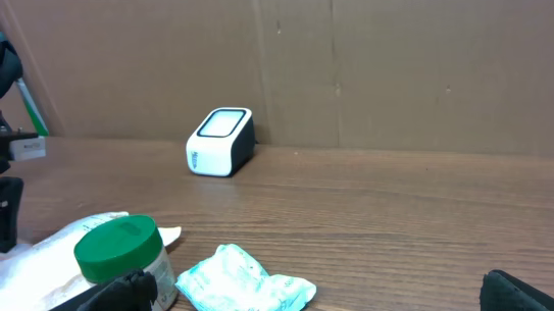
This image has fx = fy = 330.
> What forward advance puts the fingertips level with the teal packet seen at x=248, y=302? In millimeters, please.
144
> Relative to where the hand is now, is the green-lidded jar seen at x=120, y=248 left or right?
left
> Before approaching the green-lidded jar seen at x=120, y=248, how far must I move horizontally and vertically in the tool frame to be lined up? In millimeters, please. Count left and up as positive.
172, -109
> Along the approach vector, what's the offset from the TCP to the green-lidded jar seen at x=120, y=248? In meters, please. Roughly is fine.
0.15
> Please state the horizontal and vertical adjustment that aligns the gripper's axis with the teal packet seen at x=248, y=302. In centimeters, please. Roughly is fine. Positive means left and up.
7, -16
